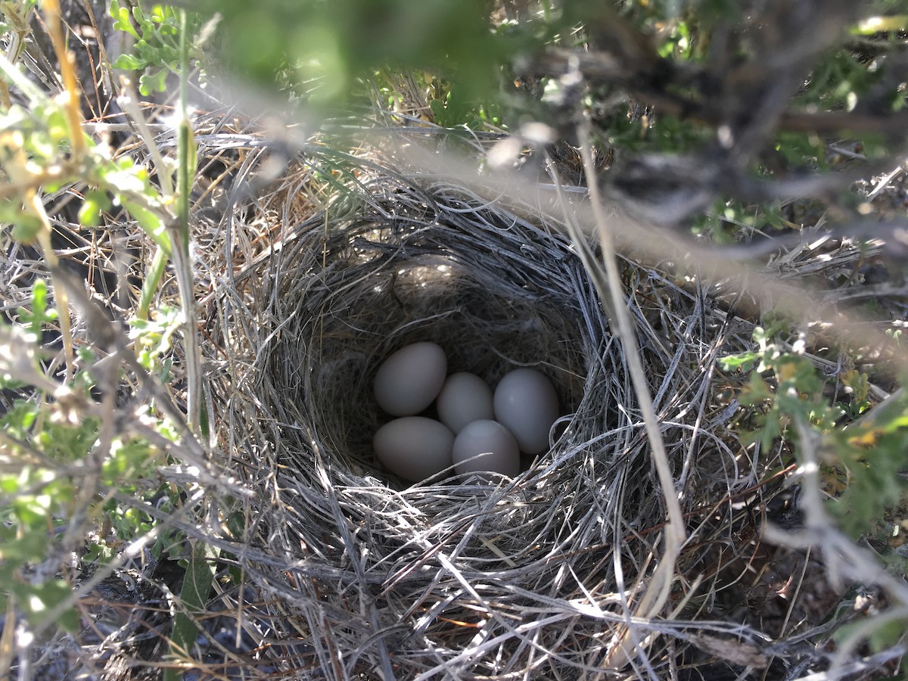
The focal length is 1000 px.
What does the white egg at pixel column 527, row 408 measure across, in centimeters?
1.5 cm
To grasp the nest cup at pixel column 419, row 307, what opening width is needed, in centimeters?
7.7 cm
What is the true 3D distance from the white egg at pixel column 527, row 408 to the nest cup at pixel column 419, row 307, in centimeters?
3.9 cm
